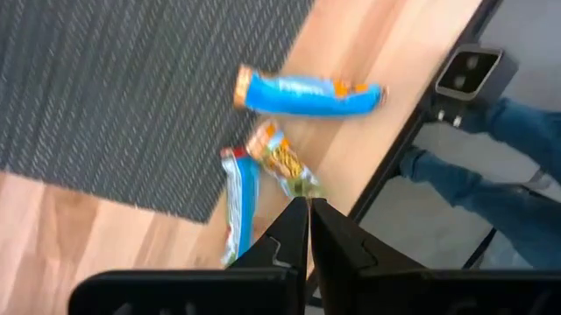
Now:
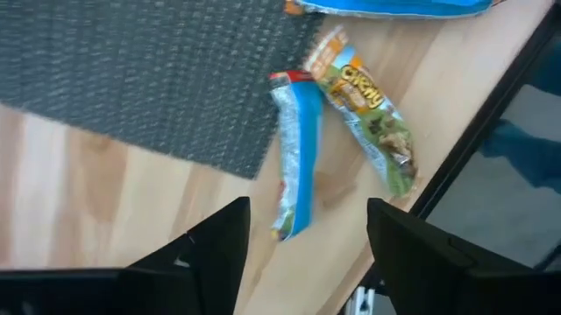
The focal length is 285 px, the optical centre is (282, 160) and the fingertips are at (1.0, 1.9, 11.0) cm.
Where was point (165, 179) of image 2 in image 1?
[130, 225]
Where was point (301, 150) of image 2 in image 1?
[242, 204]
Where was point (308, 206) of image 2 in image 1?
[248, 243]
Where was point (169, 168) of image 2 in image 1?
[134, 216]
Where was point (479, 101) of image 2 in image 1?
[375, 165]
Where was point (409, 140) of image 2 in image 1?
[324, 195]
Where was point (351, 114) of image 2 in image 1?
[280, 178]
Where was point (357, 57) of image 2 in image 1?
[284, 140]
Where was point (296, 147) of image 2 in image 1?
[239, 203]
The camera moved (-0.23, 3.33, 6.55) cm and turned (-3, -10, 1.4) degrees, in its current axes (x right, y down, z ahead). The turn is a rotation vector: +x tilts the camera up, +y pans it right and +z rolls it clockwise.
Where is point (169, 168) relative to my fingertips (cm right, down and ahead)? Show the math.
Same point in image 1: (134, 216)
Lens distortion: small
Without the rotation = (134, 216) rotated by (3, 10, -1.4) degrees = (195, 200)
Shift in y = 200 − 168 = 32 px
Pixels from centre = 200 − 160 = 40 px
Depth = (focal length × move down − pixels from centre × move ahead) / shift = (285 × 3.33 − 40 × 6.55) / 32 = (949.05 − 262) / 32 = 687.05 / 32 = 21.5 cm
Right of the camera = (x − centre x) × depth / focal length = (169 − 282) × 21.5 / 285 = -8.5 cm
Down from the camera = (y − centre y) × depth / focal length = (168 − 160) × 21.5 / 285 = 0.6 cm
Offset = (right, down, depth) − fingertips = (-8.5, 0.6, 21.5) − (1.0, 1.9, 11.0) = (-9.5, -1.3, 10.5) cm
Between the fingers? no
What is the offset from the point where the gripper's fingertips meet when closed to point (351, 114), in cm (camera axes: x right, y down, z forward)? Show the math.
Same point in image 1: (280, 178)
Lens distortion: small
Without the rotation = (280, 178) rotated by (3, 10, -1.4) degrees = (330, 163)
Shift in y = 163 − 114 = 49 px
Pixels from centre = 163 − 160 = 3 px
Depth = (focal length × move down − pixels from centre × move ahead) / shift = (285 × 3.33 − 3 × 6.55) / 49 = (949.05 − 19.65) / 49 = 929.4 / 49 = 19.0 cm
Right of the camera = (x − centre x) × depth / focal length = (351 − 282) × 19.0 / 285 = 4.6 cm
Down from the camera = (y − centre y) × depth / focal length = (114 − 160) × 19.0 / 285 = -3.1 cm
Offset = (right, down, depth) − fingertips = (4.6, -3.1, 19.0) − (1.0, 1.9, 11.0) = (3.6, -5.0, 8.0) cm
Between the fingers? no
